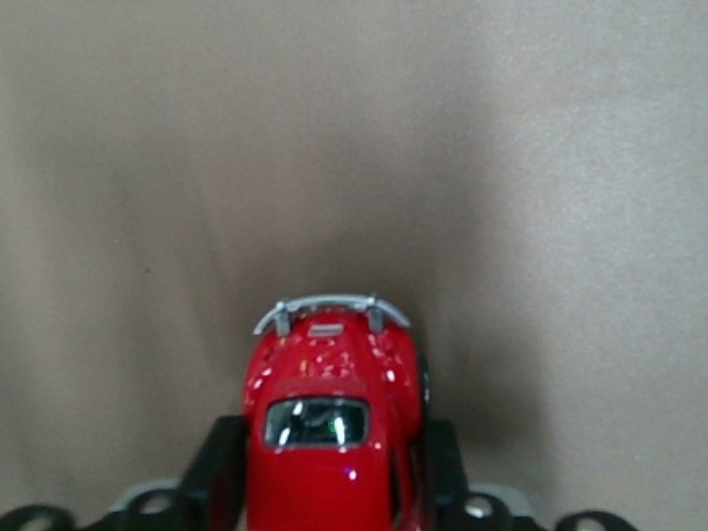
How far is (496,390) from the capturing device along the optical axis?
0.165 meters

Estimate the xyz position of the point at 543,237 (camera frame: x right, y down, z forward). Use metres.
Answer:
(0.048, -0.007, 0.157)

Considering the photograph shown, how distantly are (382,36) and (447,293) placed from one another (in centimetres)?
6.7

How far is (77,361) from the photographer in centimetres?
18.0

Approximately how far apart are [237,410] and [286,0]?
0.358 feet

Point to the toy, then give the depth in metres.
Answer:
(333,460), 0.136 metres

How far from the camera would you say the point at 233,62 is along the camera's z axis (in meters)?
0.160

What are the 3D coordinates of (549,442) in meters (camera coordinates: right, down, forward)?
(0.051, 0.046, 0.166)

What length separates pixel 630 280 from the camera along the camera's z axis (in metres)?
0.156

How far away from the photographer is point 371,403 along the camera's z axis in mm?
139

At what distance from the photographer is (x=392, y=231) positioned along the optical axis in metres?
0.162

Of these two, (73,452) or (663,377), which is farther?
(73,452)

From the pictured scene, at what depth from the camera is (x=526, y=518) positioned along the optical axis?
12.4cm

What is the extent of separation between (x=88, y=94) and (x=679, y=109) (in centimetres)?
15.1

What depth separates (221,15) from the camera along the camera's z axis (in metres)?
0.158

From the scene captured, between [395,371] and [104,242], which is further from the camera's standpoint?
[104,242]

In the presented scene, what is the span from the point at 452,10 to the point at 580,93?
38mm
